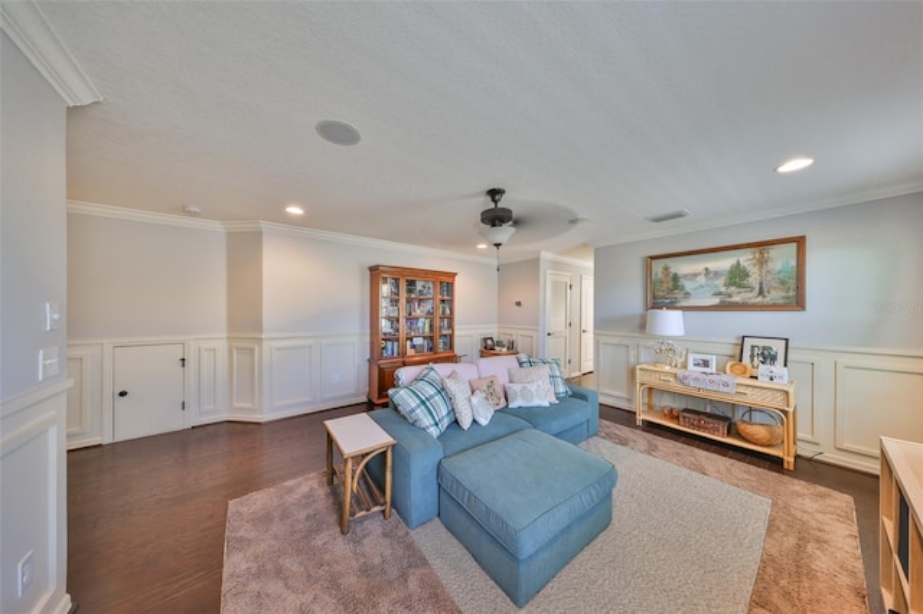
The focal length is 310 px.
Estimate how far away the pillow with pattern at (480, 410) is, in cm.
255.1
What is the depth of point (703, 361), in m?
3.367
